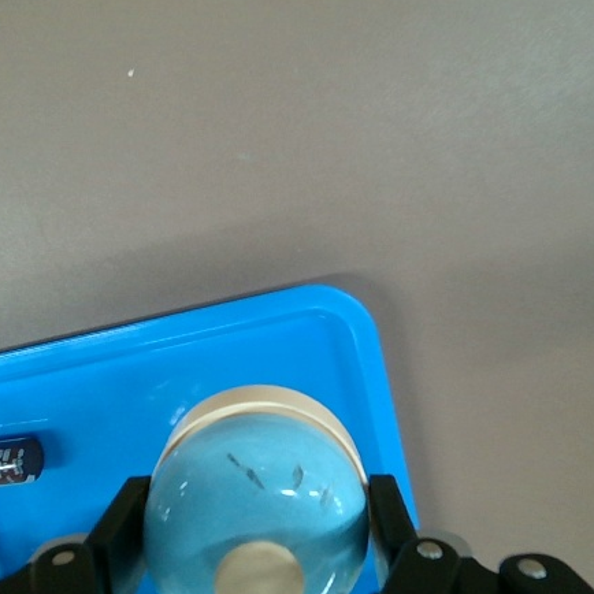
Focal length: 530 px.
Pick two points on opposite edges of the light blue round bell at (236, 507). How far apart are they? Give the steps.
True size ≈ 5.5 cm
Endpoints: (145, 507), (367, 507)
Apparent size = 367 - 145 = 222 px
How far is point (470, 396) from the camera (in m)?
0.34
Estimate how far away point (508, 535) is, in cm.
36.2
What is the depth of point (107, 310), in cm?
34.6
